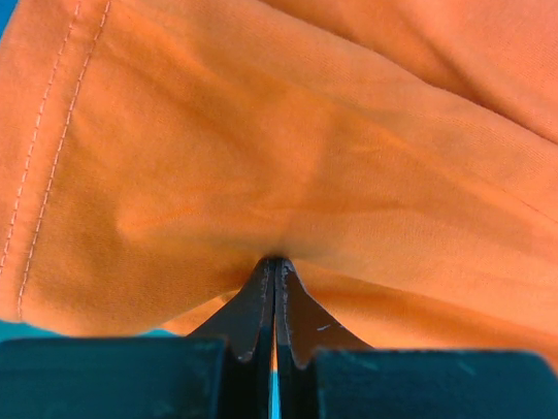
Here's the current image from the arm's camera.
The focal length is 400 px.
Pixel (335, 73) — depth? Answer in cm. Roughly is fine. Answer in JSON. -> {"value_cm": 11}
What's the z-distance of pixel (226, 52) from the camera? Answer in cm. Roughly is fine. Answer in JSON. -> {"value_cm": 11}
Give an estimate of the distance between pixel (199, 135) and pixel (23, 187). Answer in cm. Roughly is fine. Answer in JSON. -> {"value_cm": 5}
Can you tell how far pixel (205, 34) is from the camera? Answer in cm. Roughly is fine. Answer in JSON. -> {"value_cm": 11}
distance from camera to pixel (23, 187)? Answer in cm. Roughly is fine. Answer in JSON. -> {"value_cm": 11}
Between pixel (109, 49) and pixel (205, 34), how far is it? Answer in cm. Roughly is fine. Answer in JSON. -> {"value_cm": 3}
